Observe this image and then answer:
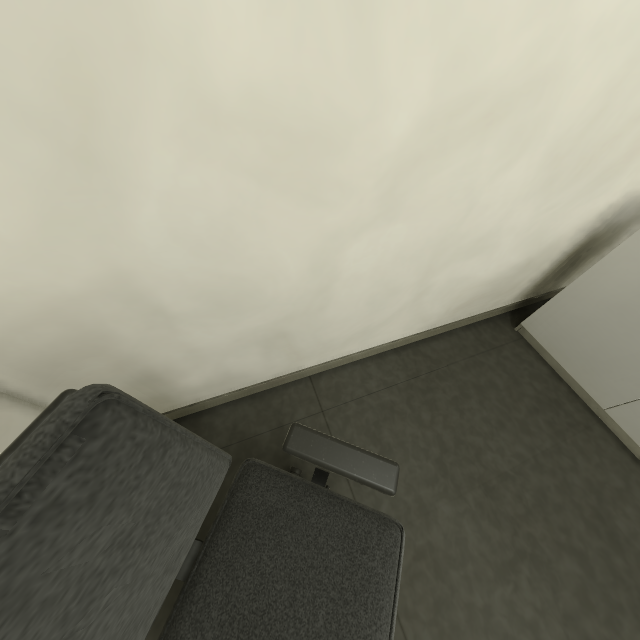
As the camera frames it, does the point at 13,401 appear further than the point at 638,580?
No

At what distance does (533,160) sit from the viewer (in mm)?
671

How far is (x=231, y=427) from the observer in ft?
3.689

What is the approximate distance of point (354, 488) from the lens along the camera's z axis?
102.5 cm

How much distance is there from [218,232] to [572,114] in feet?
2.826

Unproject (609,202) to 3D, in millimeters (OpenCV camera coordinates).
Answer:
(1135, -461, 996)

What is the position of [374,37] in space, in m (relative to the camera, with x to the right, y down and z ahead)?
(0.079, -0.407, 0.366)

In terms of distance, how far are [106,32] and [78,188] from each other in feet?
0.662

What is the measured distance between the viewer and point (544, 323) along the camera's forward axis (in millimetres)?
1364

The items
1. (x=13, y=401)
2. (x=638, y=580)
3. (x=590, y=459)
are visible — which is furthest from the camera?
(x=590, y=459)

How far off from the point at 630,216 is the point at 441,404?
1.223m

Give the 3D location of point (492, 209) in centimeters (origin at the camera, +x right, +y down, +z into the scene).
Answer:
(52.5, -33.6, 77.3)

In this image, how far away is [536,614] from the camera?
2.805 feet

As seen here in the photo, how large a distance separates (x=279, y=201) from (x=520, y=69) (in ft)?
1.679

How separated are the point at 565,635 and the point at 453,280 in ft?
4.073

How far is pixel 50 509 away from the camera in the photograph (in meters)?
0.211

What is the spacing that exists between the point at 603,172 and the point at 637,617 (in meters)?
1.504

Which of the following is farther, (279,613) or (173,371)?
(173,371)

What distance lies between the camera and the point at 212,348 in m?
0.828

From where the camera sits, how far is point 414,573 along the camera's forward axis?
0.893 meters

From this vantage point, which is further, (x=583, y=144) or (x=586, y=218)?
(x=586, y=218)

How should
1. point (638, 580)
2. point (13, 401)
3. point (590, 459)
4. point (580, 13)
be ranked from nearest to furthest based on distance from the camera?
point (580, 13), point (13, 401), point (638, 580), point (590, 459)

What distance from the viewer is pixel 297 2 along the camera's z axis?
0.315 meters
